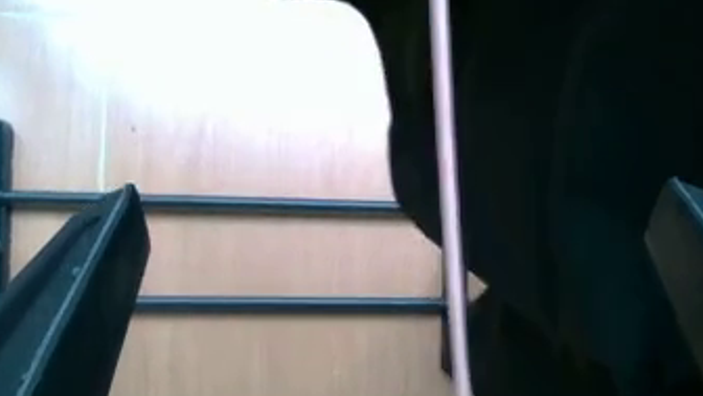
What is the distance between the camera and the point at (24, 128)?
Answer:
It's about 1.103 m away.
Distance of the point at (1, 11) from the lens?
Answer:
Around 1.121 m.
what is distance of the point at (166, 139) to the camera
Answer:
Its depth is about 1.141 m.
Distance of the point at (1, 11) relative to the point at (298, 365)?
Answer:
They're about 0.764 m apart.
